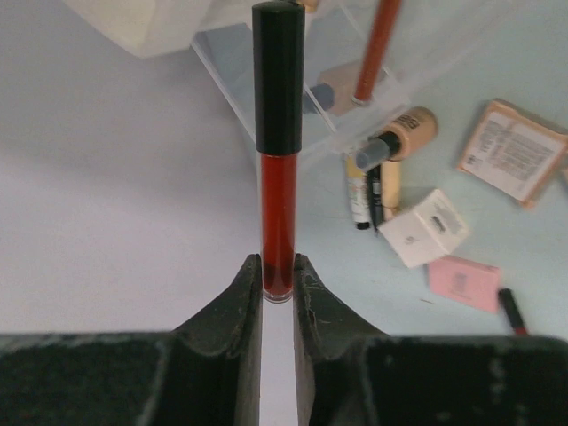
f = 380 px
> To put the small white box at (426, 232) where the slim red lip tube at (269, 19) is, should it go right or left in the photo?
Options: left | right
left
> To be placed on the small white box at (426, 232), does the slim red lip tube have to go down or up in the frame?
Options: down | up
down
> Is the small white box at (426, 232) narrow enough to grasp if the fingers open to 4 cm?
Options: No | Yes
No
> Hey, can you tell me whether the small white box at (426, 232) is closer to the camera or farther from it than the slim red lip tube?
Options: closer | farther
farther
